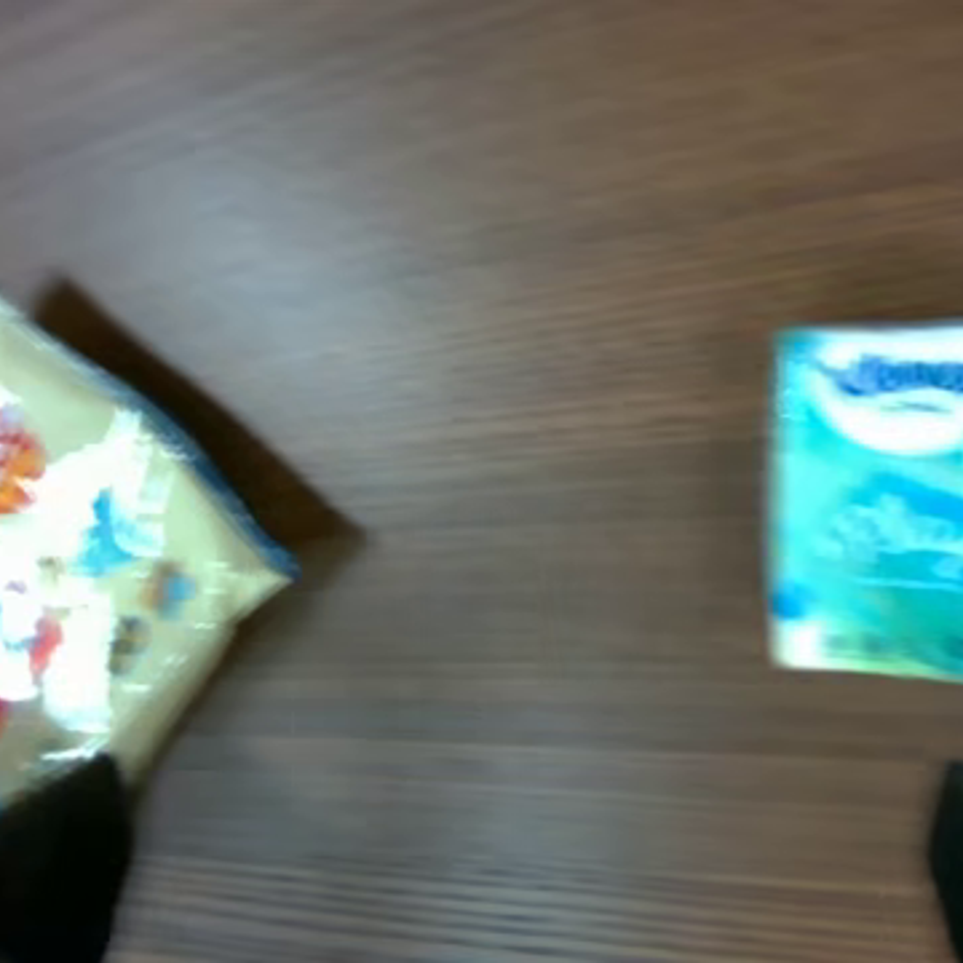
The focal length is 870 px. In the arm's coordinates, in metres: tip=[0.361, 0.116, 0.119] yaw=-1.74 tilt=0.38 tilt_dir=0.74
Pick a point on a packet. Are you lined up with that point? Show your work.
Packet: at (76, 563)
Going straight down, the gripper lands at: (691, 523)
Offset right in the image ≈ -0.180 m
Offset up in the image ≈ -0.023 m
Image right, in the arm's axes = (cos(yaw), sin(yaw)) = (cos(-1.74), sin(-1.74)) = (-0.168, -0.986)
Image up, in the arm's axes = (-sin(yaw), cos(yaw)) = (0.986, -0.168)
Move = offset right * image right + offset up * image up = -0.180 * (-0.168, -0.986) + (-0.023) * (0.986, -0.168) = (0.008, 0.181) m
Goal = tip + move = (0.361, 0.116) + (0.008, 0.181) = (0.369, 0.297) m
Distance to move = sqrt(0.008^2 + 0.181^2) = 0.181 m
Lined up (within 0.02 m)? 0.181 >= 0.02, so no
